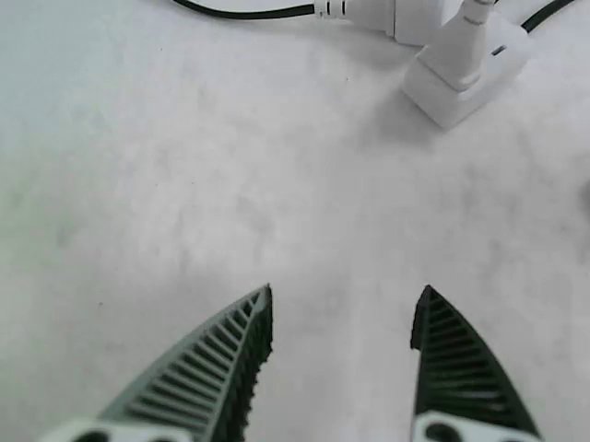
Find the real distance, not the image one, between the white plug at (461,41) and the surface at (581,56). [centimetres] 8.4 cm
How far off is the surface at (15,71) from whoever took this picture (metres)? 0.213 m
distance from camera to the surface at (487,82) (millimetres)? 164 mm
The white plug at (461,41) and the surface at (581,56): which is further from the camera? The surface at (581,56)
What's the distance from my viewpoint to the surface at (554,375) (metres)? 0.143 m
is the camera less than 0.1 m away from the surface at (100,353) No
